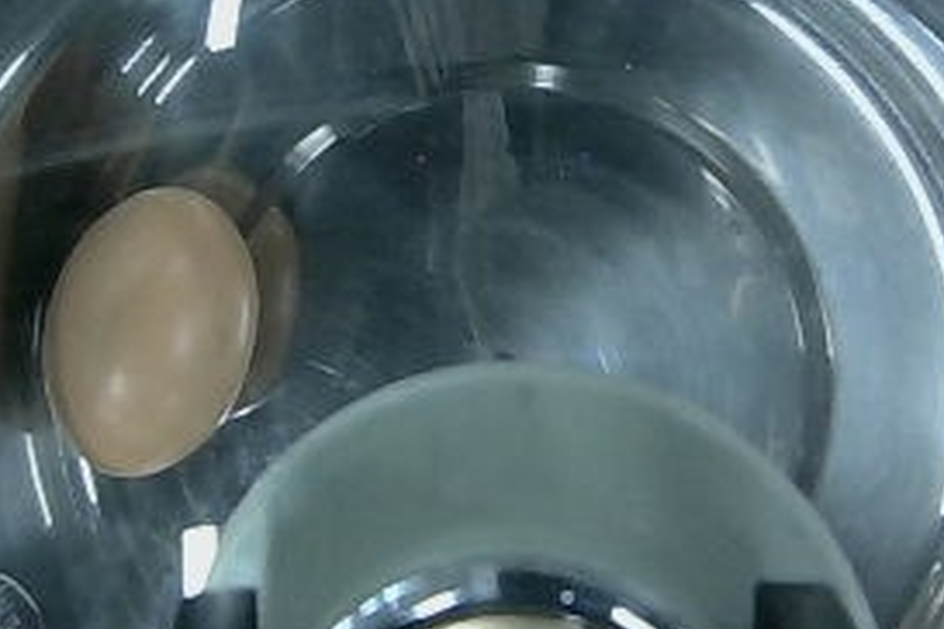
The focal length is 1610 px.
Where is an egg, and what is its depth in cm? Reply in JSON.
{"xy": [157, 305], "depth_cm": 31.9}
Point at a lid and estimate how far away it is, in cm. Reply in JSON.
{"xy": [703, 8], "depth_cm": 26.2}
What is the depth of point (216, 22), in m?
0.26
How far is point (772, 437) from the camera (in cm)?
29.9
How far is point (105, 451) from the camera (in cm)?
31.6
